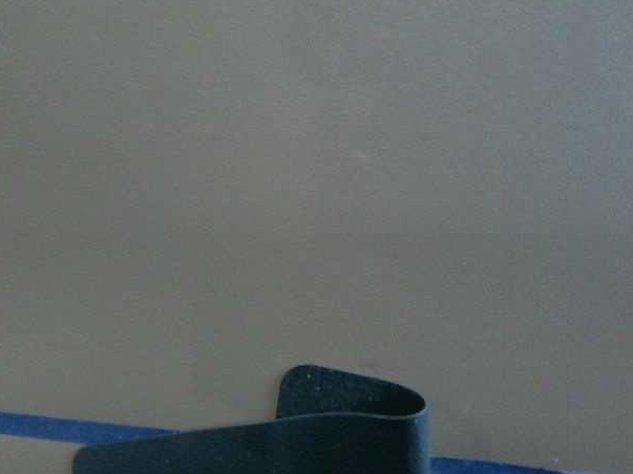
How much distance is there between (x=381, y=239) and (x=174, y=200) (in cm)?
7.8

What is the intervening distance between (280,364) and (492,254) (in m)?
0.084

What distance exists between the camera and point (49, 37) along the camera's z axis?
187 millimetres

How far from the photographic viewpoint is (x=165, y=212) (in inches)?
7.20

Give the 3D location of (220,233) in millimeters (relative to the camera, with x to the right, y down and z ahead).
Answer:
(-35, -1, 179)

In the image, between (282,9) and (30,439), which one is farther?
(30,439)

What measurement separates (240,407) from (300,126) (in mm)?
106

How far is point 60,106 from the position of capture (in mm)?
189

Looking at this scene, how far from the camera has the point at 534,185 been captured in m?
0.154

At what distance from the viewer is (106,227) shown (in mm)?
189

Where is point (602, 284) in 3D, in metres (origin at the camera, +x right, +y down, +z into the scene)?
(0.090, 0.015, 0.152)

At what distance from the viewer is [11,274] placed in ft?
0.658

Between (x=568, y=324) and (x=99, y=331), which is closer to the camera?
(x=568, y=324)

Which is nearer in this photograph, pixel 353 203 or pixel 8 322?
pixel 353 203

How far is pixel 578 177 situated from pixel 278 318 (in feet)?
0.361

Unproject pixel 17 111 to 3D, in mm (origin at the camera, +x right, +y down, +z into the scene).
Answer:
(-119, -50, 193)

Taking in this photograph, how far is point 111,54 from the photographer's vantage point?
0.182 meters

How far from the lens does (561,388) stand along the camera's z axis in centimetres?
15.8

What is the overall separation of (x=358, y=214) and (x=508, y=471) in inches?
3.95

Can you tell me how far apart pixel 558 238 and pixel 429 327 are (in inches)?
1.98

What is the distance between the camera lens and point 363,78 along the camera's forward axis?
0.163 metres
